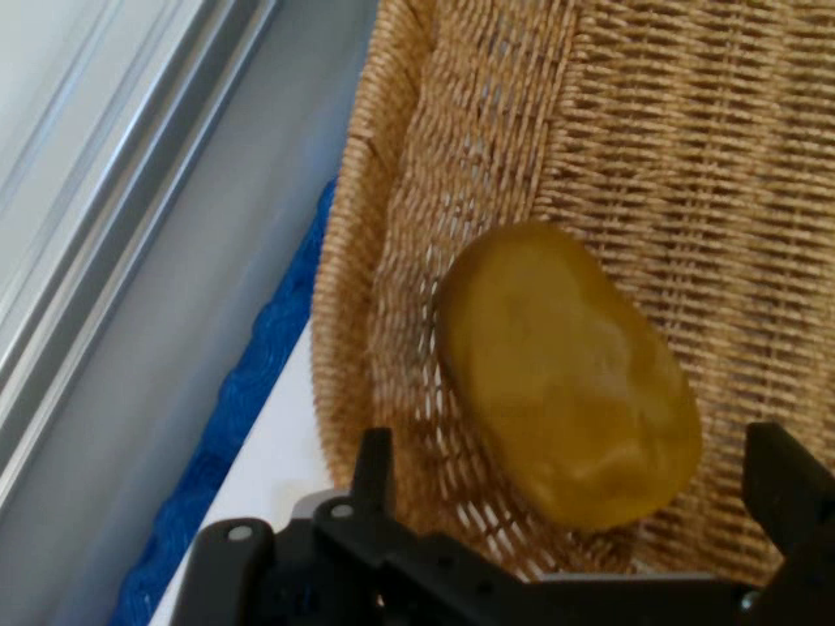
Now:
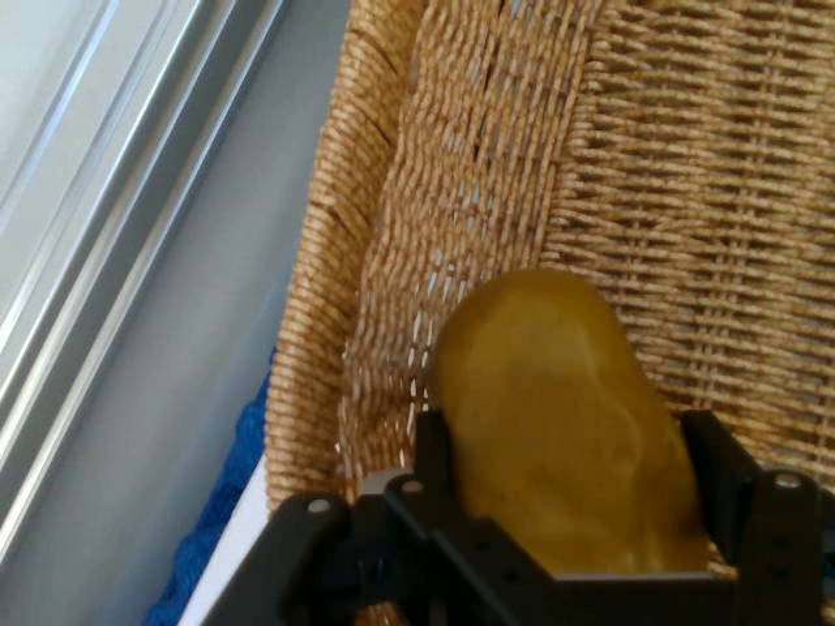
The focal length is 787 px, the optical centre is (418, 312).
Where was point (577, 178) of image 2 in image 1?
[567, 133]
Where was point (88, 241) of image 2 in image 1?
[102, 196]
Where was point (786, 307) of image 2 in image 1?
[743, 242]
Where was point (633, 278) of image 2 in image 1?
[615, 220]
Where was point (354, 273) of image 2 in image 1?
[384, 200]
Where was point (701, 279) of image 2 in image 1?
[673, 220]
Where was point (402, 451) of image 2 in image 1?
[414, 366]
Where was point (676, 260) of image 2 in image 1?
[651, 204]
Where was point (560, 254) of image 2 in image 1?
[552, 199]
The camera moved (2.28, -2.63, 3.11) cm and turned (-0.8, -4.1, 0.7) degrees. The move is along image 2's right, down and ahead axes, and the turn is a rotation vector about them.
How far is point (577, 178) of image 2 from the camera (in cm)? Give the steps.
Same point in image 1: (567, 133)
Lens distortion: small
Corrected for the turn = (567, 133) rotated by (0.8, 4.1, -0.7) degrees = (625, 116)
Parallax in y = 116 - 178 = -62 px
Pixels from centre = 116 - 312 = -196 px
Depth = (focal length · move down - pixels from centre · move ahead) / parallax = (787 · (-2.63) - (-196) · 3.11) / (-62) = (-2069.81 - (-609.56)) / (-62) = -1460.25 / (-62) = 23.6 cm
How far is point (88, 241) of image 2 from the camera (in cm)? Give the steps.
Same point in image 1: (102, 196)
Lens distortion: small
Corrected for the turn = (102, 196) rotated by (0.8, 4.1, -0.7) degrees = (164, 191)
Parallax in x = 164 - 88 = 76 px
Pixels from centre = 164 - 418 = -254 px
Depth = (focal length · move right - pixels from centre · move ahead) / parallax = (787 · 2.28 - (-254) · 3.11) / 76 = (1794.36 - (-789.94)) / 76 = 2584.3 / 76 = 34.0 cm
